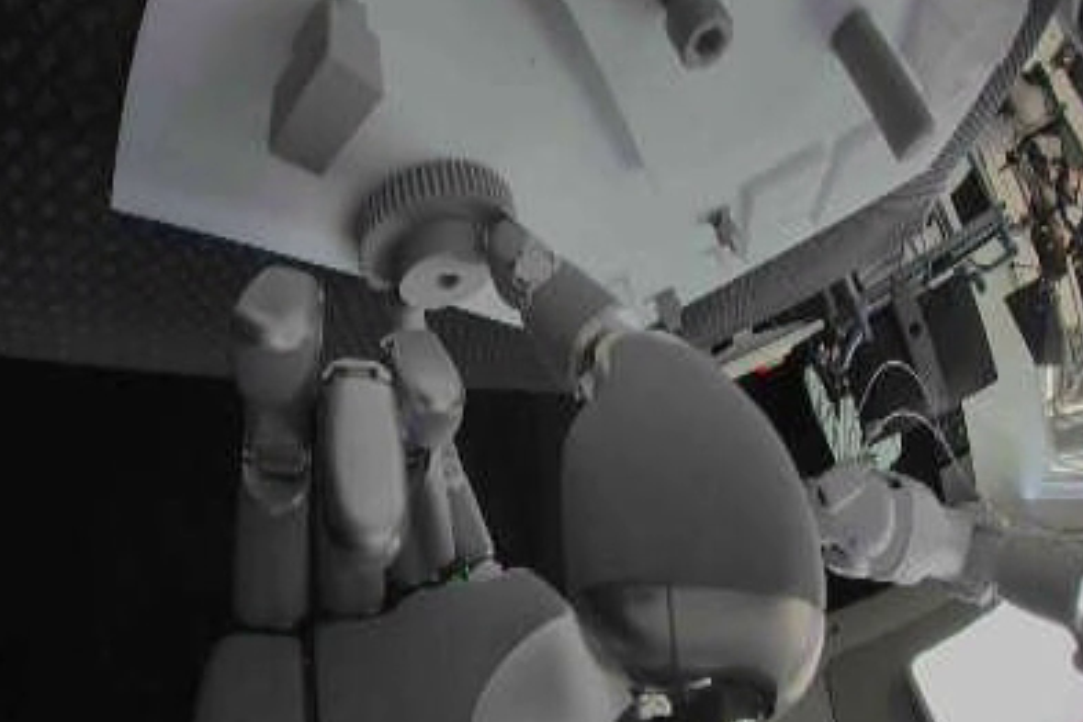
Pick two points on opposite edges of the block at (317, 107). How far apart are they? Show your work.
Real size ≈ 2.9 cm
Edge pixels: (290, 163), (365, 13)
Size in the image = √((365 - 290)² + (163 - 13)²) = 168 px
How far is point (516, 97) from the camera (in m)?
0.097
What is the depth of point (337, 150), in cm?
6.4
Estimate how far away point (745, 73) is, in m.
0.091
